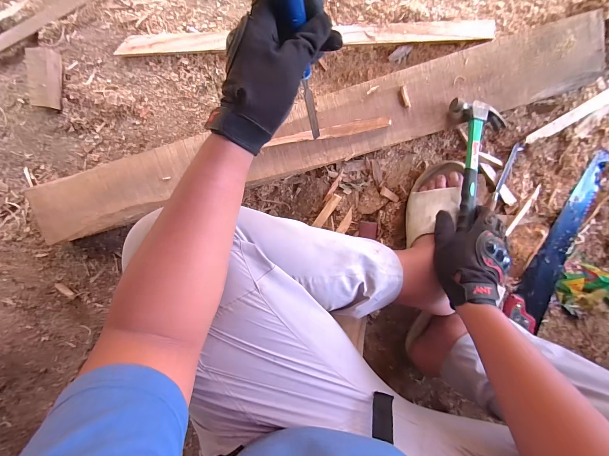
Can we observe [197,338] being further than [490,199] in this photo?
No

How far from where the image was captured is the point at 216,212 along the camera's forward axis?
0.952 feet

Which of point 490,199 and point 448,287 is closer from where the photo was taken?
point 448,287

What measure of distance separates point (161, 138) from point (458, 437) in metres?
0.705

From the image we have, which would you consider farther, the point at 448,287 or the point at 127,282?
the point at 448,287

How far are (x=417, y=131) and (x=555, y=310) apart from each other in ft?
1.625

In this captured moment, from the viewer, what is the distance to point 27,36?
1.727ft

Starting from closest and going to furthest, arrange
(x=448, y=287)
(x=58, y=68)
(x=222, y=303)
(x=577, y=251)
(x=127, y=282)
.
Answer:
1. (x=127, y=282)
2. (x=222, y=303)
3. (x=448, y=287)
4. (x=58, y=68)
5. (x=577, y=251)

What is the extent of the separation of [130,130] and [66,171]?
0.532 feet

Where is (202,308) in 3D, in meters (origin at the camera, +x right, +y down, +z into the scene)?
(-0.111, 0.088, 0.301)

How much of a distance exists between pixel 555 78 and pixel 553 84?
0.035 feet

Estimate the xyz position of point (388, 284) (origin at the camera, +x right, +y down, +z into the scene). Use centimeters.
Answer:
(13.0, 8.7, 43.2)

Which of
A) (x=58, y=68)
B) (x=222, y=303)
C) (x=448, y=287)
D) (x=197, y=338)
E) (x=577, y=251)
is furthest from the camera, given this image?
(x=577, y=251)

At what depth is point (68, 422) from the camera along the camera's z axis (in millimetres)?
192

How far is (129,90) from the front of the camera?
54.1cm

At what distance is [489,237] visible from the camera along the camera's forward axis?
416 mm

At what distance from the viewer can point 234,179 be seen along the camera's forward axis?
0.296m

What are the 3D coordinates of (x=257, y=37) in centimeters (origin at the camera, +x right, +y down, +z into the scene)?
(-4.2, -17.0, 24.4)

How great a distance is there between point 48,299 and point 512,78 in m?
1.026

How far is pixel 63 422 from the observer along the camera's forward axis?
195 millimetres

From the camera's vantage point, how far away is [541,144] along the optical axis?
0.552 meters

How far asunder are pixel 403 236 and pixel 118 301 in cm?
50.7

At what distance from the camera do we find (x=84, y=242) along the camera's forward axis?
579 millimetres
